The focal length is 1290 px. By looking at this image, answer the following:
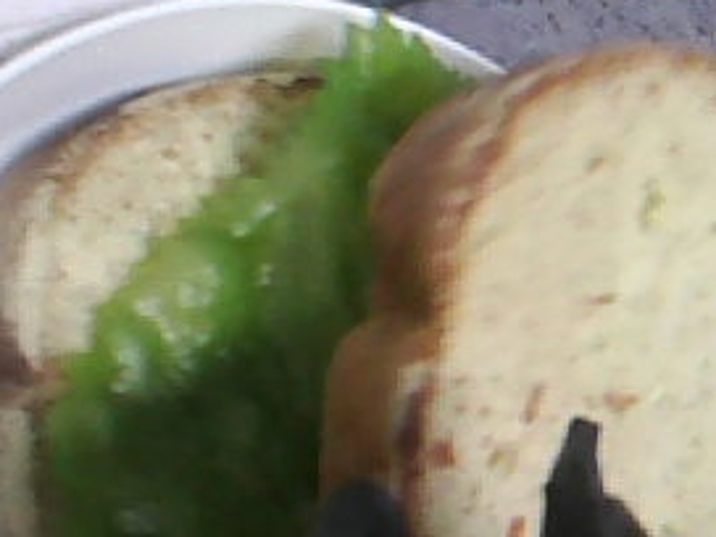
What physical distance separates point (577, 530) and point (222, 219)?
3.27 inches

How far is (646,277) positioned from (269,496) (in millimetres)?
57

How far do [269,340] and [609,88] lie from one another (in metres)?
0.057

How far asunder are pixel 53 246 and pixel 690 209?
85mm

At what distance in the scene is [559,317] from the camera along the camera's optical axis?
16.0 cm

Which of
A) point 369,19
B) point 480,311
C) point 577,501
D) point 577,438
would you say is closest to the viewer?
point 577,501

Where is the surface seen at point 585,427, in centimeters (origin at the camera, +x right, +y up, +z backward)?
(2.5, -1.7, -13.8)

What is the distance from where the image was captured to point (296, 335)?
6.74 inches

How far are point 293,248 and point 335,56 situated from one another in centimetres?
3.9

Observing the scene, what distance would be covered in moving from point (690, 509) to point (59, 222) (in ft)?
0.292

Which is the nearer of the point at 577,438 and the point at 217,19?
the point at 577,438

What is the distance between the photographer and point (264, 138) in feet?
0.609

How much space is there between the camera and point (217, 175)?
180 millimetres

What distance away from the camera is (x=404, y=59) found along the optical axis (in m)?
0.197

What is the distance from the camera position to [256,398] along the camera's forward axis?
16.7 centimetres

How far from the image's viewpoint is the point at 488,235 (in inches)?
6.17

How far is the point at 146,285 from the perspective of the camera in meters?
0.167

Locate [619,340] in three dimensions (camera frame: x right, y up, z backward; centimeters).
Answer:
(3.4, -0.9, -16.5)

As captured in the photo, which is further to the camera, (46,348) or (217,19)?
(217,19)

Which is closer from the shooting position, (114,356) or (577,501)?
(577,501)

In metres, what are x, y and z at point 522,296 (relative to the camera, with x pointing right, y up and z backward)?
(0.020, -0.003, -0.158)

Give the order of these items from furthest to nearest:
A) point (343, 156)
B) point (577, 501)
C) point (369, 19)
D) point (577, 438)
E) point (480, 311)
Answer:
point (369, 19)
point (343, 156)
point (480, 311)
point (577, 438)
point (577, 501)

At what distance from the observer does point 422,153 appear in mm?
162
